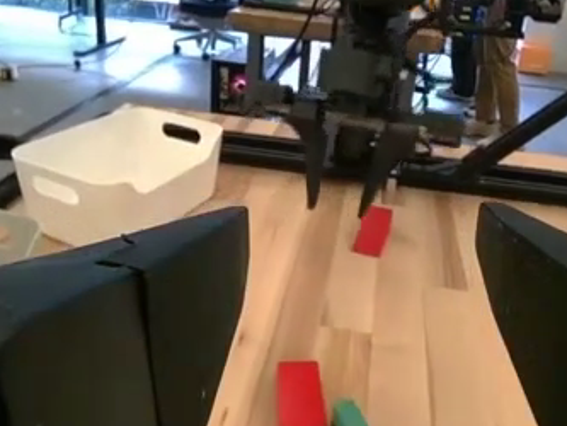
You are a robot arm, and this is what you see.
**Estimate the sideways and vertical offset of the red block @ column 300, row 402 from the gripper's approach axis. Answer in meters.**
left: 0.019m, down: 0.237m

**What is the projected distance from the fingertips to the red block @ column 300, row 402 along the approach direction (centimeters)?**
18.5cm

